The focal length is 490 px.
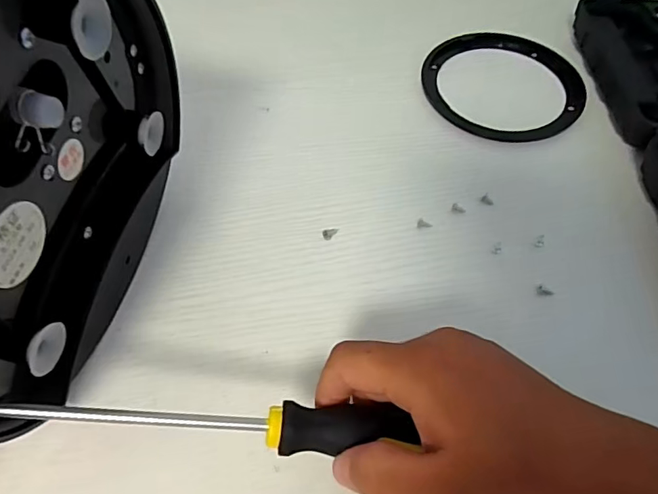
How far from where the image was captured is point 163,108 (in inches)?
12.45

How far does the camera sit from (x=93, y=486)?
9.71 inches

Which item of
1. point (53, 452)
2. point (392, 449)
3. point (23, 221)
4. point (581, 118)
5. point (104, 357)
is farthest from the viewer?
point (581, 118)

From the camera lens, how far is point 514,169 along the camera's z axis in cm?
35.7

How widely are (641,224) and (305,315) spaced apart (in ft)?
0.78

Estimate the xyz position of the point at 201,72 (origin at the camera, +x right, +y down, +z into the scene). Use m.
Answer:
(-0.101, -0.139, 0.401)

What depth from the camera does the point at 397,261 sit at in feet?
1.04

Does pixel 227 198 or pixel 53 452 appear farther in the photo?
pixel 227 198

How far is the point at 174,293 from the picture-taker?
1.002 ft

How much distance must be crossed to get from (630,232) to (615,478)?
20.3 centimetres

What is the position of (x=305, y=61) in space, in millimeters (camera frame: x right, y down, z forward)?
(-20, -161, 434)

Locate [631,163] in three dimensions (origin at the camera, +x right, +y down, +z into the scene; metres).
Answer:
(0.228, -0.063, 0.366)

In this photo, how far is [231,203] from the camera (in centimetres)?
34.0

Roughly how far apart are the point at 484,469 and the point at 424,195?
211 millimetres

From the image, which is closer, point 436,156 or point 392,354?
point 392,354

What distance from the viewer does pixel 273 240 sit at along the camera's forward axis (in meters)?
0.33

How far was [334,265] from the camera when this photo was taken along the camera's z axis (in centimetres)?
31.5

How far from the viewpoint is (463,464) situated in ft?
0.56

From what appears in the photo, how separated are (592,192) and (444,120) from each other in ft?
0.40

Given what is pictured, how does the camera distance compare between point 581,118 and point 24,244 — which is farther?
point 581,118

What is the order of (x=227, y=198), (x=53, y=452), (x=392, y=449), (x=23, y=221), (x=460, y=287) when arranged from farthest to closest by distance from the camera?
(x=227, y=198)
(x=460, y=287)
(x=53, y=452)
(x=23, y=221)
(x=392, y=449)

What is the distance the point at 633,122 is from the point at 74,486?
423 millimetres

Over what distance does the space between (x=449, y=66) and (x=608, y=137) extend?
143mm
